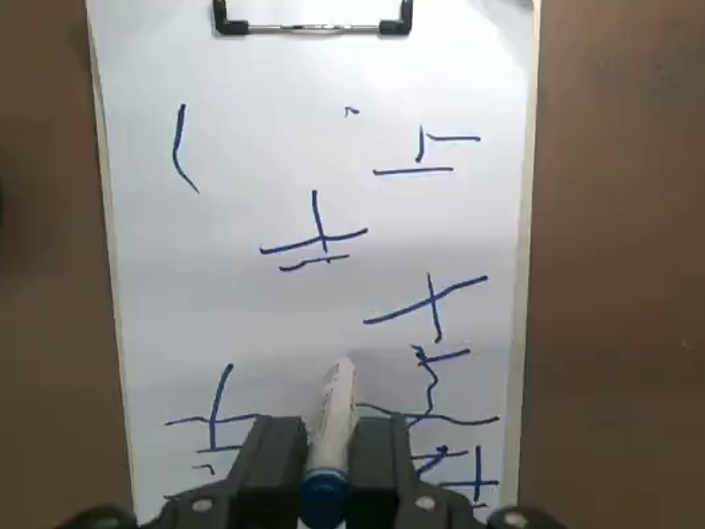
- i need the depth for the spot at [28, 245]
In inches, please.
- 10.9 inches
- If I'm looking through this camera, how far away is the spot at [669, 343]? In inches, please.
- 11.0 inches
- Is the gap between the camera and the spot at [374, 480] smaller than 9 inches?
- yes
